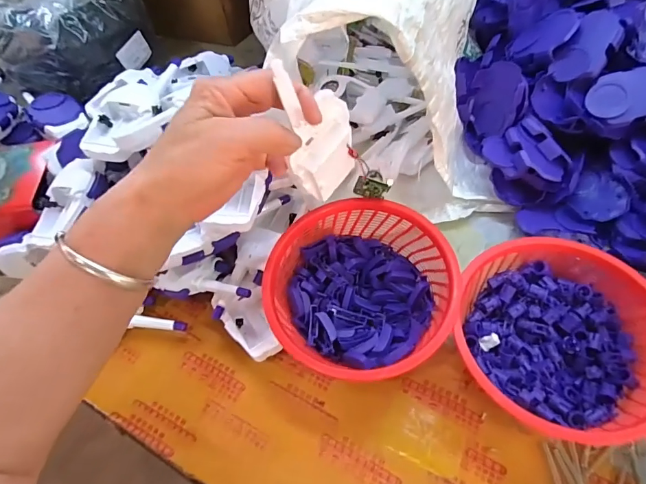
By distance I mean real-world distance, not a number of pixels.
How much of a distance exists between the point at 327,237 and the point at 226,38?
54.0 centimetres

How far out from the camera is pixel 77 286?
0.821 ft

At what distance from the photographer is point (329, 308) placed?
1.400ft

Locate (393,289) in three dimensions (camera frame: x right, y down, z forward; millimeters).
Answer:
(76, 51, 442)

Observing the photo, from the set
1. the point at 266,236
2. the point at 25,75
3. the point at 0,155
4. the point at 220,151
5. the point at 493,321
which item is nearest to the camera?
the point at 220,151

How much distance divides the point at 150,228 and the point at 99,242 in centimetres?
3.0

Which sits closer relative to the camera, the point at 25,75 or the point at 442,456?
the point at 442,456

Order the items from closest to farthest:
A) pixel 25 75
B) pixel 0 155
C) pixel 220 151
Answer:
pixel 220 151 < pixel 0 155 < pixel 25 75

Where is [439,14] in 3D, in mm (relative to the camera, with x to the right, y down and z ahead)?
(108, -211, 381)

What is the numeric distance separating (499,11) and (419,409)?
56.0 centimetres

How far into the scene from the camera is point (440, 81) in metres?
0.390

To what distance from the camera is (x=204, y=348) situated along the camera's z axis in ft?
1.500

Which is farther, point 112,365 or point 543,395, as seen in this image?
point 112,365

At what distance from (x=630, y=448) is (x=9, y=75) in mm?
907

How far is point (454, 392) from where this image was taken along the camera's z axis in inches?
15.94

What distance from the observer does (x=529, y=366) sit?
387 millimetres

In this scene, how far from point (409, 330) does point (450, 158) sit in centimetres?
23.3

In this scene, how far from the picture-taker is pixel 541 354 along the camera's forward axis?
39.2 cm

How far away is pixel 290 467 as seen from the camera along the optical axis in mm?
380

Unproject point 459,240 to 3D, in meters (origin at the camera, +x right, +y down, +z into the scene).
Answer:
(0.168, -0.002, 0.507)

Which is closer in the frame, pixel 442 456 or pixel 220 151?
pixel 220 151

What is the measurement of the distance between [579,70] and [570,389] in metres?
0.354

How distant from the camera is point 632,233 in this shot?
450 mm
